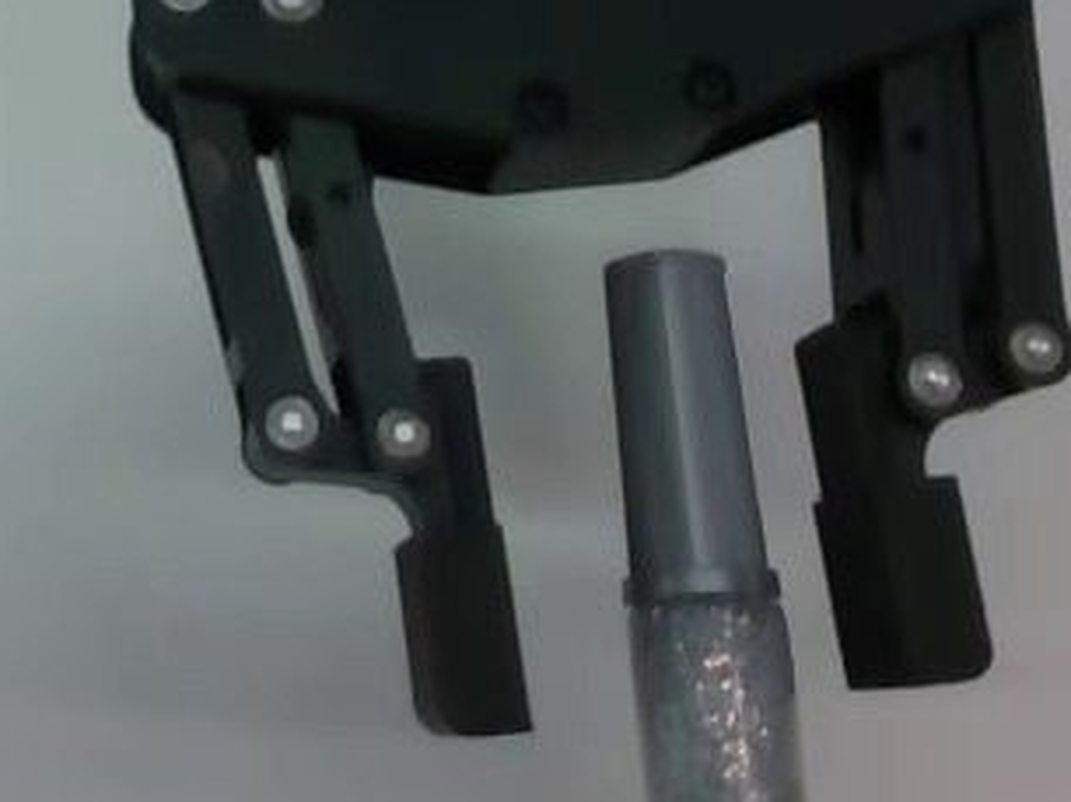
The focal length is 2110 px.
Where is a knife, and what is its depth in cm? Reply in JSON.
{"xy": [680, 425], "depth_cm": 19.1}
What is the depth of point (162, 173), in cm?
31.2
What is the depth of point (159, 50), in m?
0.182
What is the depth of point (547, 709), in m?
0.273
